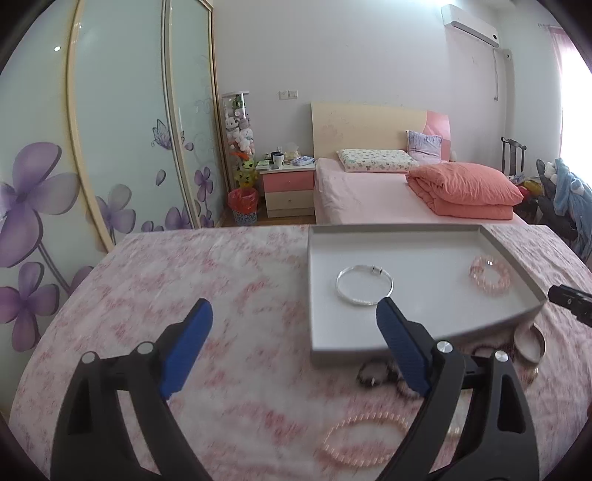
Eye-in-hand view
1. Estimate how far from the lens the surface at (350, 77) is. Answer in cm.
168.1
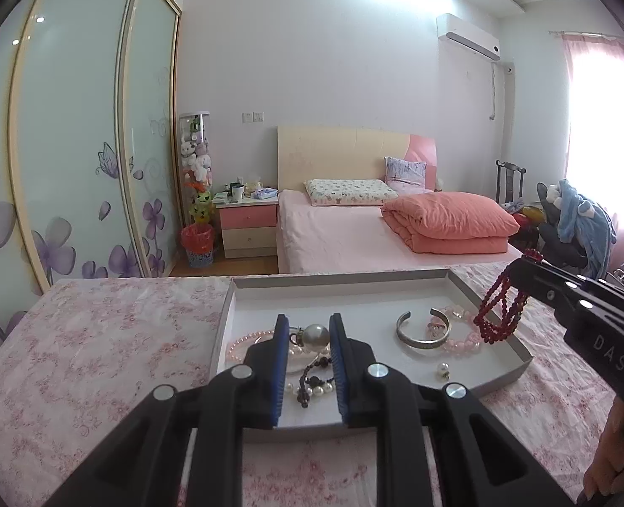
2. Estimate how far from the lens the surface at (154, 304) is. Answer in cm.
31.9
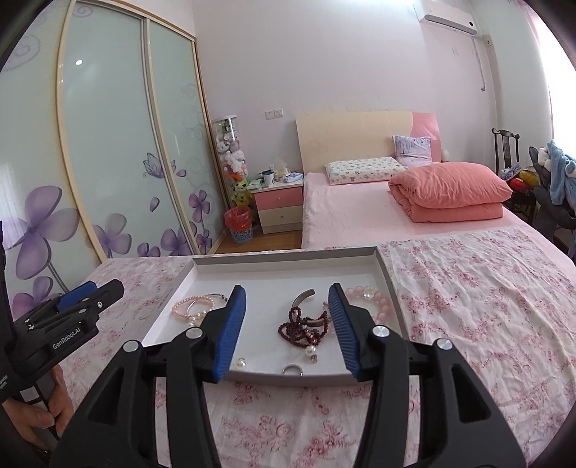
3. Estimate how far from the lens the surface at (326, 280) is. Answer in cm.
32.5
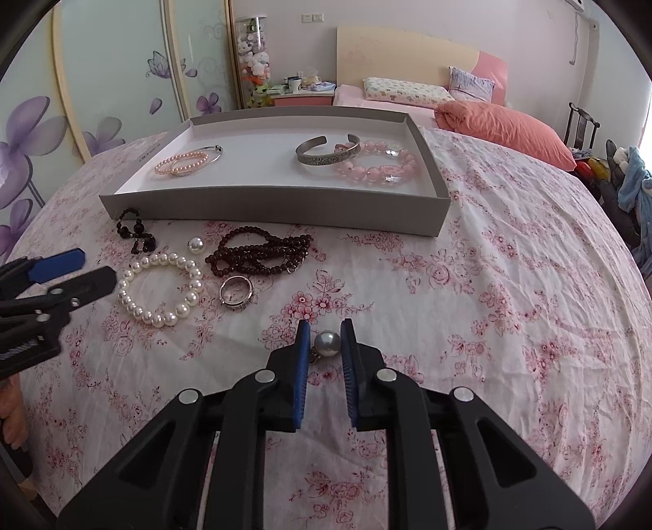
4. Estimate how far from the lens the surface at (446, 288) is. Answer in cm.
14.5
